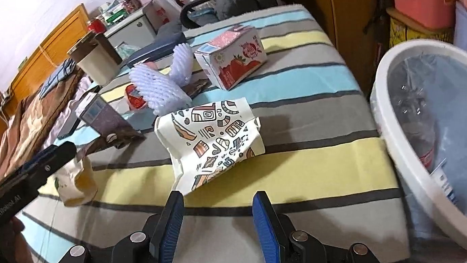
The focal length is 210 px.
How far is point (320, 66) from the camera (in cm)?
19.9
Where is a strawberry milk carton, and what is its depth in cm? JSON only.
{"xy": [235, 60], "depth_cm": 22.1}
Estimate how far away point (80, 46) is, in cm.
36.6
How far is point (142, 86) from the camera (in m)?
0.237
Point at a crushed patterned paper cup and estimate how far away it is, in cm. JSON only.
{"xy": [216, 141], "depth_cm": 16.7}
